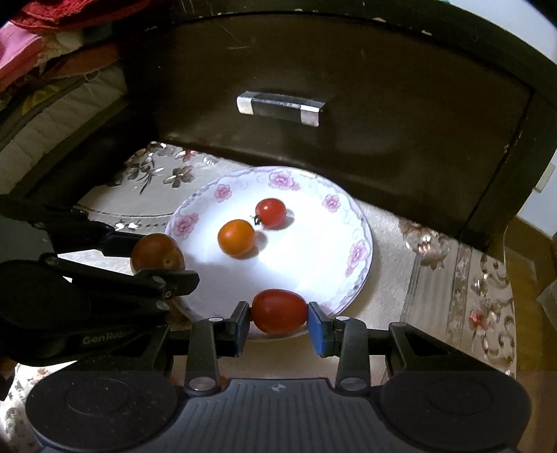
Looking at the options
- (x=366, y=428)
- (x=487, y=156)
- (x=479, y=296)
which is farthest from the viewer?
(x=479, y=296)

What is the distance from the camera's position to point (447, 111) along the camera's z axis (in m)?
0.164

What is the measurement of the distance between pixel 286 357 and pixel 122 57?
1.463 ft

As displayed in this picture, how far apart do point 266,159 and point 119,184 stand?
21.5cm

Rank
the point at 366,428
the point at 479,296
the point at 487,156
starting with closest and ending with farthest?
the point at 366,428
the point at 487,156
the point at 479,296

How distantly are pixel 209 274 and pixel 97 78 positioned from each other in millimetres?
347

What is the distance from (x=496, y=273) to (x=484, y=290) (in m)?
0.033

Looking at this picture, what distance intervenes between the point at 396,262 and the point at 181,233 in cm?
20.4

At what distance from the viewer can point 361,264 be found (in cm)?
19.5

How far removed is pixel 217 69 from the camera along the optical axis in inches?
9.12

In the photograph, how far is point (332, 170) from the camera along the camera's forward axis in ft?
0.895

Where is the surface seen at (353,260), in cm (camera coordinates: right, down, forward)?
(6.0, 1.2, 20.7)

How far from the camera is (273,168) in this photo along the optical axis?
26.4cm

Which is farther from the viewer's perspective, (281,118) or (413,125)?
(281,118)

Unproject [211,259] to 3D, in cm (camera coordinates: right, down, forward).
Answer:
(-6.3, 1.2, 23.0)

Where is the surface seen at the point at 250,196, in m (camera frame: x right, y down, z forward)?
(-0.031, -0.052, 0.267)

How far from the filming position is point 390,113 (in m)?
0.195

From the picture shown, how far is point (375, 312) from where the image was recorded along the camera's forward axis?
20.0 cm

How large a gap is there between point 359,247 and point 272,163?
160 millimetres

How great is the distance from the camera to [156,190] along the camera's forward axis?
0.991 ft

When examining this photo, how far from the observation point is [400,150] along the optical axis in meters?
0.217

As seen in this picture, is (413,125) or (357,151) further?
(357,151)

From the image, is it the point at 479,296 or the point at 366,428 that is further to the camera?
the point at 479,296
